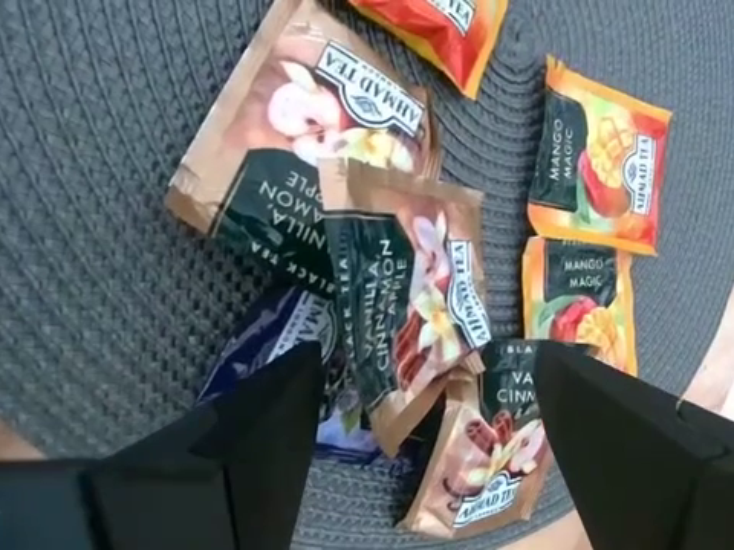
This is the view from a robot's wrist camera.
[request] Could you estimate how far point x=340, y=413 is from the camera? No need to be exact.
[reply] I'd say 14 cm.
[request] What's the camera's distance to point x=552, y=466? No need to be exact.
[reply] About 19 cm.
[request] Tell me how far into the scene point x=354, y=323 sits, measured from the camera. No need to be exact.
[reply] Approximately 11 cm.
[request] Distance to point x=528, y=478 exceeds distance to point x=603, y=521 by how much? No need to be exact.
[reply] Looks like 10 cm.
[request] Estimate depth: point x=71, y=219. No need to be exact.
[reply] Roughly 11 cm from the viewpoint.
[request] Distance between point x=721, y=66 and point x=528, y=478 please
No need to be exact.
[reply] I'd say 22 cm.
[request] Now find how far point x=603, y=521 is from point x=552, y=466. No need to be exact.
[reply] I'd say 13 cm.
